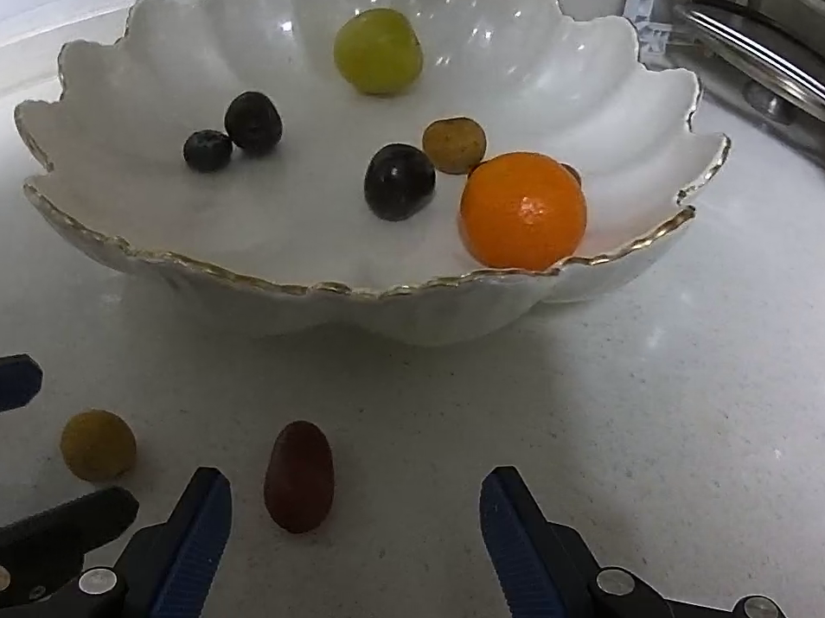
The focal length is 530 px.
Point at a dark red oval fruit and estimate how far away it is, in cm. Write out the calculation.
Location: (299, 487)
Opposite edges: (266, 472), (336, 482)
Size in the image = √((336 − 266)² + (482 − 472)²) = 71 px
True size ≈ 1.9 cm
Depth = focal length × true size / size in the image = 530 × 1.9 / 71 = 14.2 cm
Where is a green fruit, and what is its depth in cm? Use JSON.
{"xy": [378, 50], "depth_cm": 23.4}
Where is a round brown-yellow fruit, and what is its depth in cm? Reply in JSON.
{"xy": [97, 443], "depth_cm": 13.9}
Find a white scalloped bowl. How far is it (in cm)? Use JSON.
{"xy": [624, 85], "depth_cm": 21.4}
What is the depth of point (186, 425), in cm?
16.2
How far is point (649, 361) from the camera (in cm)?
17.4
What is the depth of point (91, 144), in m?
0.190
